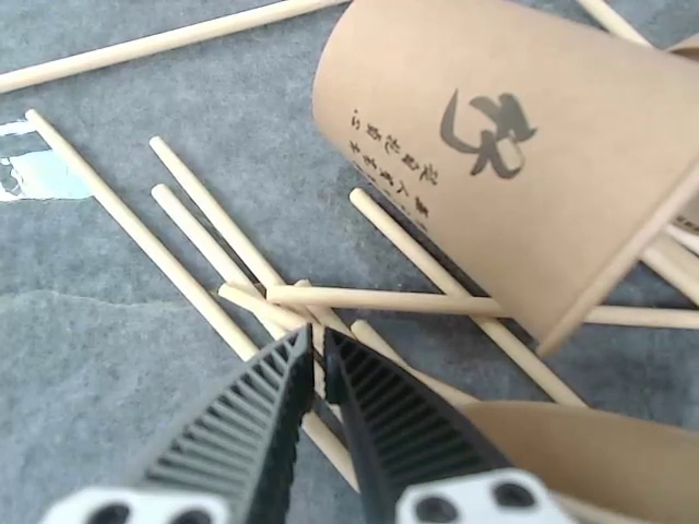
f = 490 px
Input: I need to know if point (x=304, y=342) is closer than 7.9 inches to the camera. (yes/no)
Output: yes
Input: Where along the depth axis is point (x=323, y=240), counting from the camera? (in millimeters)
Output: 156 millimeters
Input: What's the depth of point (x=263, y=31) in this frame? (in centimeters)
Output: 17.6 centimeters
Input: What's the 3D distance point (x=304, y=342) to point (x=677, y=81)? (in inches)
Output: 3.4 inches
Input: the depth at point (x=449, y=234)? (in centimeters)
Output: 10.5 centimeters
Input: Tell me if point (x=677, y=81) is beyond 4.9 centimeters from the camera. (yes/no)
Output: yes
